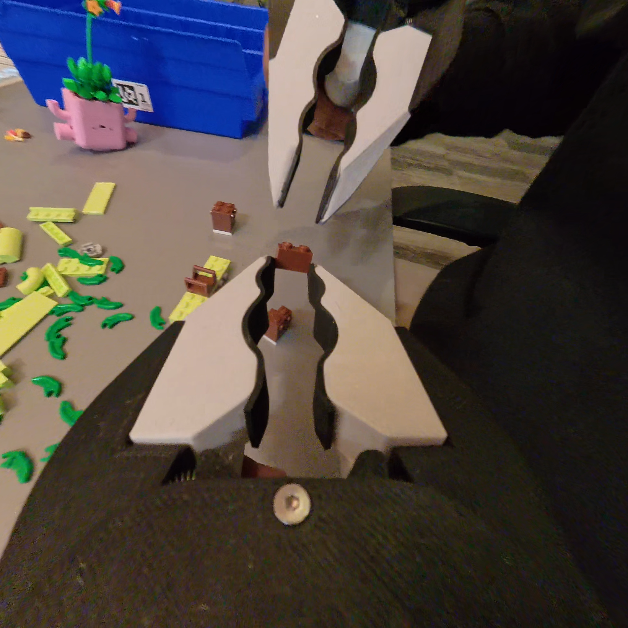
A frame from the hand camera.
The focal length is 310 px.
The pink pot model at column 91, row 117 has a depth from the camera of 281 mm.
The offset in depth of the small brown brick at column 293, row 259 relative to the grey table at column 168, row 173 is -170 mm.
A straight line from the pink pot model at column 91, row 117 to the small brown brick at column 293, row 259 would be 306 mm long.
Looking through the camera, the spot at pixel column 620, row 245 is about 153 mm away.
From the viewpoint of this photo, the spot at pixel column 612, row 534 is 118 mm away.
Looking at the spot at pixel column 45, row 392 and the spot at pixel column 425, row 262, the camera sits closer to the spot at pixel column 45, row 392.
